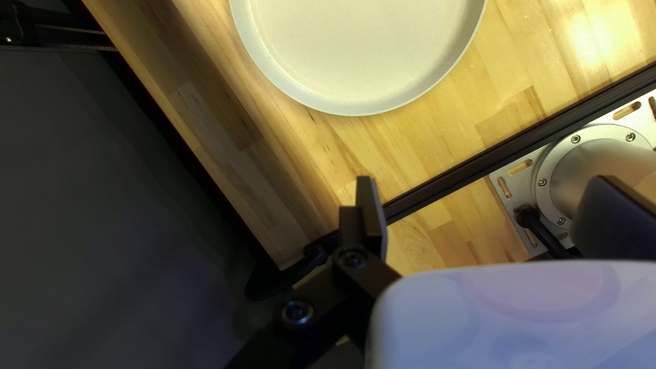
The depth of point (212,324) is 434 millimetres.
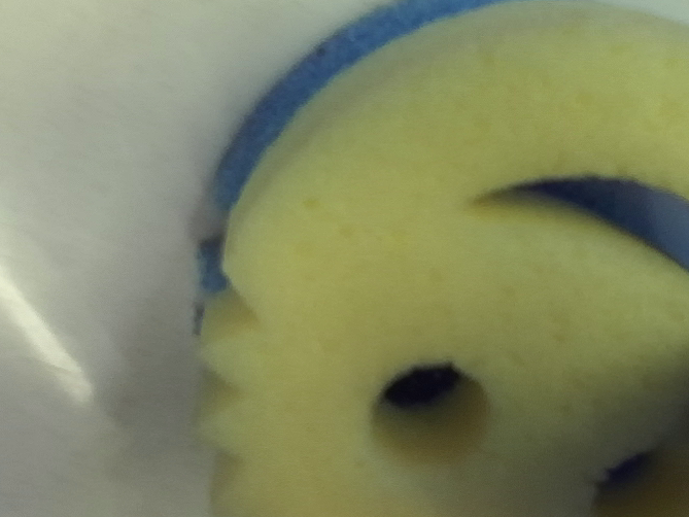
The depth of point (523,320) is 141 millimetres.
